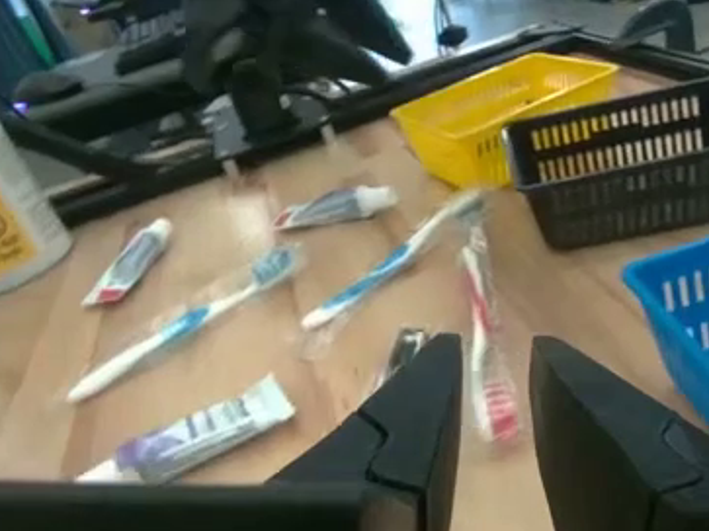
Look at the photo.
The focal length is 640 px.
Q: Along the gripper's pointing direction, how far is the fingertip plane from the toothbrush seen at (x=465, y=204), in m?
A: The toothbrush seen at (x=465, y=204): 0.331 m.
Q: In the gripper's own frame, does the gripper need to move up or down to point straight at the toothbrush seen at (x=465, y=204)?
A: Go down.
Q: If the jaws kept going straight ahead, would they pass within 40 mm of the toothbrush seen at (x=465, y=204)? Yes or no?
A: no
